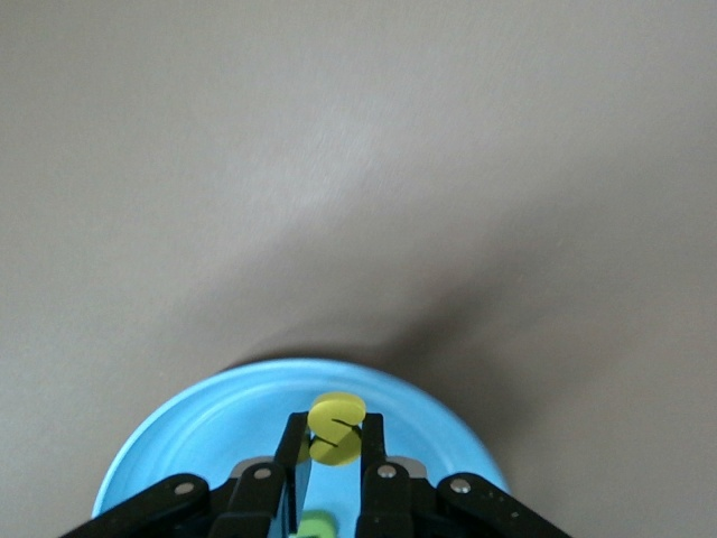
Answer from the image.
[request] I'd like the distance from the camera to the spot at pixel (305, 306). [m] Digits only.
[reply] 0.207
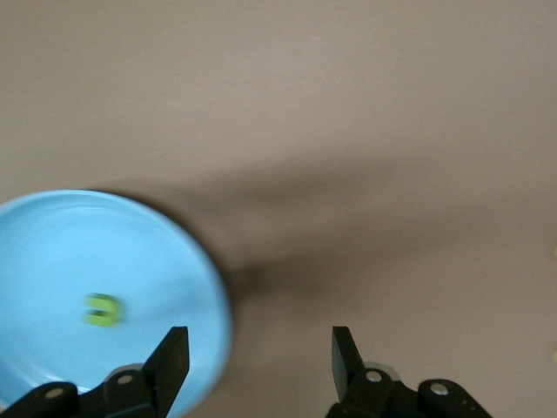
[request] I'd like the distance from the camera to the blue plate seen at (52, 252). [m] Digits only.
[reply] 0.249
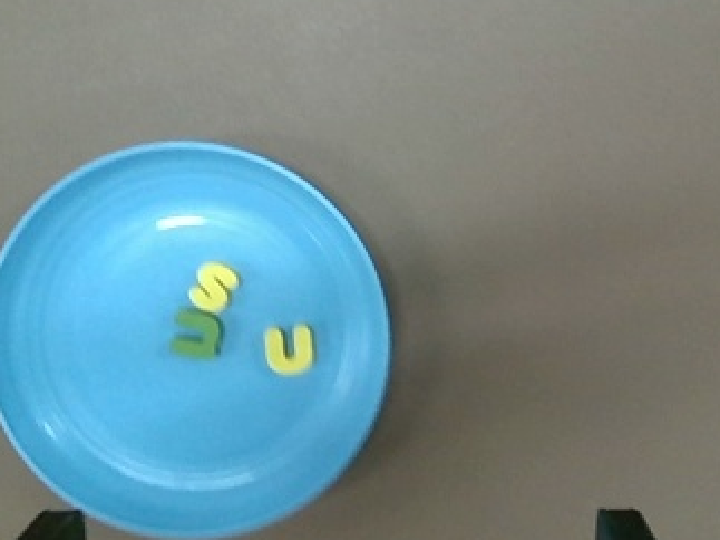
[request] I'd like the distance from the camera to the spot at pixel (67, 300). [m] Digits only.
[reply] 0.441
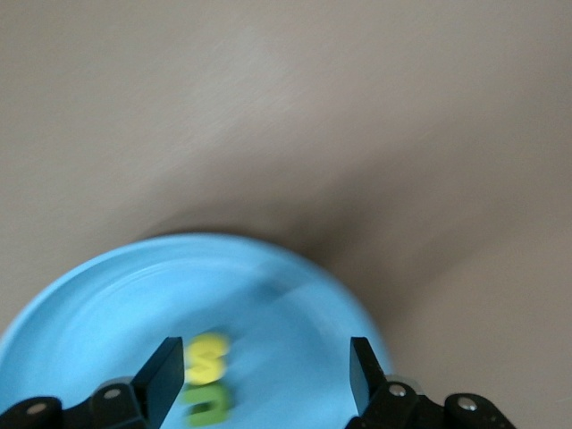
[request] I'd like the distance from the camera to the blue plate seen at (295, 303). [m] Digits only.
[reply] 0.183
